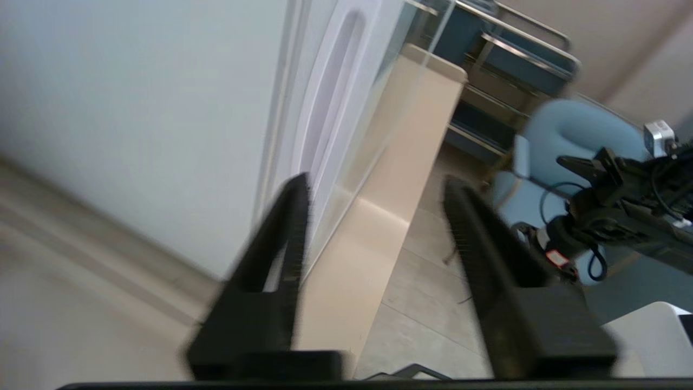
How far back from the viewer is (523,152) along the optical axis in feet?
5.983

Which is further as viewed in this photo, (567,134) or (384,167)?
(567,134)

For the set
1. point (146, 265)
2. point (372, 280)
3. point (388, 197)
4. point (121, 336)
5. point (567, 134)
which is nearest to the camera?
point (121, 336)

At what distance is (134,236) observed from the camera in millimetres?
368

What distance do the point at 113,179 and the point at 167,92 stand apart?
14.2 cm

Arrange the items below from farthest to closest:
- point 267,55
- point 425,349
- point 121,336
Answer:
1. point 425,349
2. point 121,336
3. point 267,55

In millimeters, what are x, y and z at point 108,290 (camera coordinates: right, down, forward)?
(-219, 85, 319)

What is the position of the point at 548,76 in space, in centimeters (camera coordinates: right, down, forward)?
(119.1, -71.5, 209.0)

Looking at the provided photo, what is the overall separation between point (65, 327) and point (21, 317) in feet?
0.118

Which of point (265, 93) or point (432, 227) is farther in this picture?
point (432, 227)

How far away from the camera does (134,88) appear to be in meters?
0.233

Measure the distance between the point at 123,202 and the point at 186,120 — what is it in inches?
6.24

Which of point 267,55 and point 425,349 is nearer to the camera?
point 267,55

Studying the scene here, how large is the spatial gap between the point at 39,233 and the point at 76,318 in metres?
0.097

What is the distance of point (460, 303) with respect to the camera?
1.727m

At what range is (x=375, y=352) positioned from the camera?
1.377m

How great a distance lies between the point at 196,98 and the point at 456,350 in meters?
1.625

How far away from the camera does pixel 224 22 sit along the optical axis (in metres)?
0.177

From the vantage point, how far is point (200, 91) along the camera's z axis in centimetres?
21.5

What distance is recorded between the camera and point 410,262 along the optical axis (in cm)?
176.1

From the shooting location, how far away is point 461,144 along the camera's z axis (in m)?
2.428

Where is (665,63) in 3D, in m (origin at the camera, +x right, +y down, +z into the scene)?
(2.029, -0.849, 2.245)

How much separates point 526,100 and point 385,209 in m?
2.475
